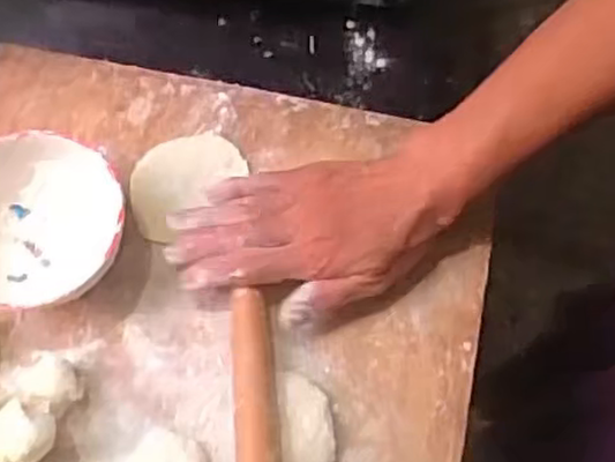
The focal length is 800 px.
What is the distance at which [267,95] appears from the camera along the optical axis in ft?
1.881

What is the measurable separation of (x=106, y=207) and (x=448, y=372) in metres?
0.234

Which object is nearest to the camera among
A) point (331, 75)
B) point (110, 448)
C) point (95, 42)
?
point (110, 448)

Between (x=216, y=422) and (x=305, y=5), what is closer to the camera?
(x=216, y=422)

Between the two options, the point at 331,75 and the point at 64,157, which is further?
the point at 331,75

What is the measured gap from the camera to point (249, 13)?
2.332ft

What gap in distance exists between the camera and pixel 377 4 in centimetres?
69.7

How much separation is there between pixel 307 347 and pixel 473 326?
10.6 centimetres

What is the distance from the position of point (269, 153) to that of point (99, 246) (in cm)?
13.9

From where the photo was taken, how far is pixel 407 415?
0.489m

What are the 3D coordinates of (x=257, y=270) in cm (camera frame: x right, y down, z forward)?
(-3.1, 2.4, 48.6)

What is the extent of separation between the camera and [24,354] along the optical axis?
510 mm

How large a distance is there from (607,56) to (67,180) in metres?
0.333

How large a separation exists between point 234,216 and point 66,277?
0.114 meters

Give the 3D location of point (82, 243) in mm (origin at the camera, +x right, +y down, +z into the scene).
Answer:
(-142, 8, 497)

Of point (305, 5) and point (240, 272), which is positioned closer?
point (240, 272)

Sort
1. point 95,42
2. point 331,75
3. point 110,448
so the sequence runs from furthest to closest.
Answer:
point 95,42 > point 331,75 > point 110,448

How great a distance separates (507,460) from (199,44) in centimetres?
48.8

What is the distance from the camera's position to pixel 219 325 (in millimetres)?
512

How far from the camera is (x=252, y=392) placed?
47.6cm

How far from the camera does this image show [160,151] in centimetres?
55.0

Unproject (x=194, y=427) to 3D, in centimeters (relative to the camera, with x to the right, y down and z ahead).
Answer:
(-6.9, 12.0, 48.7)

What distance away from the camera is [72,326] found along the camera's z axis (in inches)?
20.43
